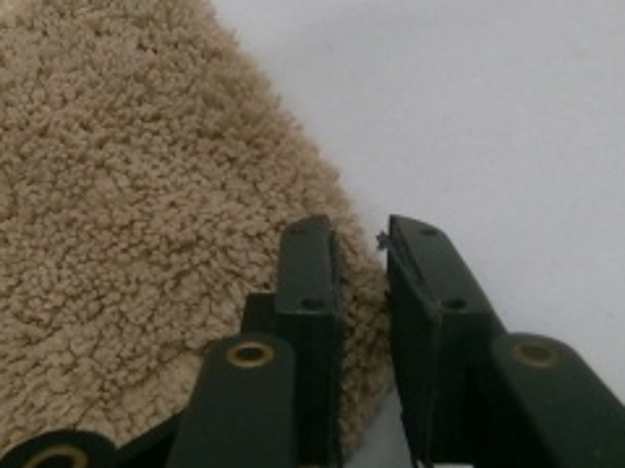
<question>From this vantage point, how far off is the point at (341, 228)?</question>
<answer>4.1 inches</answer>
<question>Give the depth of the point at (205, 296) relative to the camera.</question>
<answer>3.8 inches</answer>
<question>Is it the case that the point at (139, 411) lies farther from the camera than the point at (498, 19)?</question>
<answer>no</answer>
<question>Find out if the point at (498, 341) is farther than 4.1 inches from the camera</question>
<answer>no</answer>
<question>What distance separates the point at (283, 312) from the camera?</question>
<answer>3.0 inches</answer>
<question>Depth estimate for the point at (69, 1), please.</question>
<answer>5.4 inches</answer>
